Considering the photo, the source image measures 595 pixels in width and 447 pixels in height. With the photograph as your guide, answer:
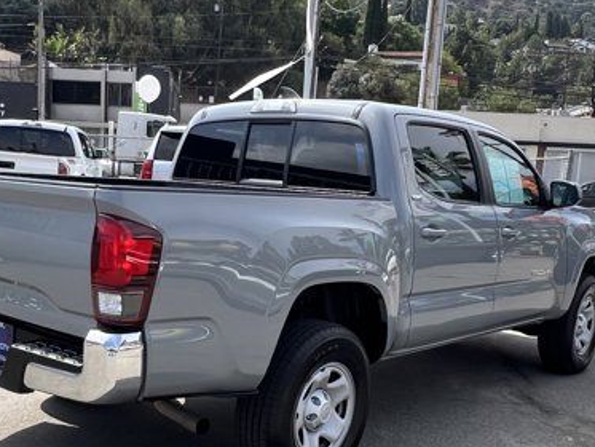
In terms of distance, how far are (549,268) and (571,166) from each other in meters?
42.1

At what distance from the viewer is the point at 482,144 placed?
5.65 m

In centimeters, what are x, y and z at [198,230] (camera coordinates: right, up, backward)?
(-41, -3, -337)

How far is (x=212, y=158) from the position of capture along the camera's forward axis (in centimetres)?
549

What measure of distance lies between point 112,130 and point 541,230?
34.3m

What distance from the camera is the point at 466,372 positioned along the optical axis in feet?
21.8

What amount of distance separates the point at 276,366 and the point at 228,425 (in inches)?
54.7

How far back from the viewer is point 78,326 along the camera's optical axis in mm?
3295

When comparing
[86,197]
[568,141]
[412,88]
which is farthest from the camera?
[412,88]

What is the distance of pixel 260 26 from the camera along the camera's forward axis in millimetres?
72814

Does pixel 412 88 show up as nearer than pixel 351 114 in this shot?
No

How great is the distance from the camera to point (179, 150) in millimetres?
5715

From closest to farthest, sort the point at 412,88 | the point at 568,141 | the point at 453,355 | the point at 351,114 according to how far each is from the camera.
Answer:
1. the point at 351,114
2. the point at 453,355
3. the point at 568,141
4. the point at 412,88

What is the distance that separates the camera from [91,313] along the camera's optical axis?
10.6 feet

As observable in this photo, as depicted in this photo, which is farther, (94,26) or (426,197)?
(94,26)

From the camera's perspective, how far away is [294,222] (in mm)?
3818

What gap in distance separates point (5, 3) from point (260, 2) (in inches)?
902

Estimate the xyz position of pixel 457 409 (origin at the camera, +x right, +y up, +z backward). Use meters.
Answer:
(1.09, -1.28, -5.67)

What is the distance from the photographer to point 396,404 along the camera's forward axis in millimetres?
5649

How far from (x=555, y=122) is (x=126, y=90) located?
2590 cm

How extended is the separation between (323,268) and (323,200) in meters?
0.35

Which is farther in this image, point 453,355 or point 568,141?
point 568,141

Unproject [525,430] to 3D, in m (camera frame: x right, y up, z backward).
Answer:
(1.46, -1.33, -5.33)
